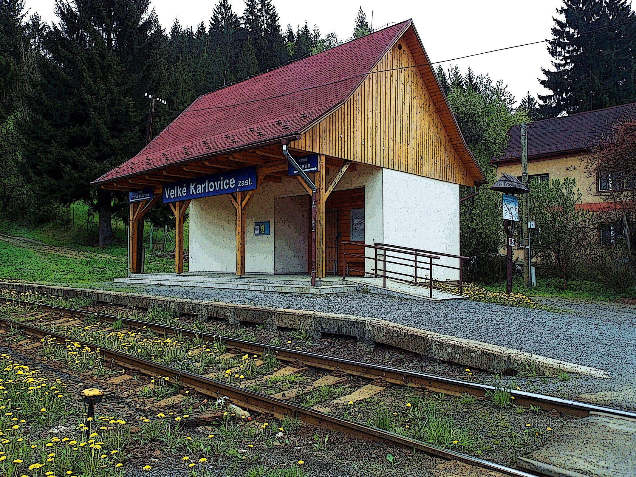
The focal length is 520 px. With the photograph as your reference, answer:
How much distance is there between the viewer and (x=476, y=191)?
64.5ft

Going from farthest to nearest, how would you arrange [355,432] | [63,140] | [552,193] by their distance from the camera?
[63,140], [552,193], [355,432]

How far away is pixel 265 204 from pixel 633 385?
1397cm

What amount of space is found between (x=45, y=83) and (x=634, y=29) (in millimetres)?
42604

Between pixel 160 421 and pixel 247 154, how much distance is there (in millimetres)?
9340

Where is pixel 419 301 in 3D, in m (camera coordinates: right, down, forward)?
(2.26, 1.40, 11.52)

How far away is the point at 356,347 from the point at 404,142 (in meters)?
10.0

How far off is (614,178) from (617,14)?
37.1m

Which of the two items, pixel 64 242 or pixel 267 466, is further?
pixel 64 242

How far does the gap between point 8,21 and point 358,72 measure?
36903mm

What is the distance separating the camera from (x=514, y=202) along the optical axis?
1338cm

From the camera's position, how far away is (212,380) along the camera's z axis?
5.59m

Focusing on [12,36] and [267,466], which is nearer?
[267,466]

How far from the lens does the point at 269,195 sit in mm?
17812

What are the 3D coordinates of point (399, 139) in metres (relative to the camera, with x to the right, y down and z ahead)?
(2.48, -3.04, 15.82)

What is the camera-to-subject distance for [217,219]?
19.7 metres

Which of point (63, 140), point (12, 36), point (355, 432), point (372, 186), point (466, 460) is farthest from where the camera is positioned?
point (12, 36)

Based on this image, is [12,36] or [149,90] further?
[12,36]

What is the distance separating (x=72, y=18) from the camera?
29625mm

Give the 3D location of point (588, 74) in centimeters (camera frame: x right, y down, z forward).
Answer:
(2251, -1368, 4319)

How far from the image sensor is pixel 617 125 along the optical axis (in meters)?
15.2

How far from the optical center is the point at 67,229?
3312cm

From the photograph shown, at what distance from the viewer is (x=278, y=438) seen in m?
4.30
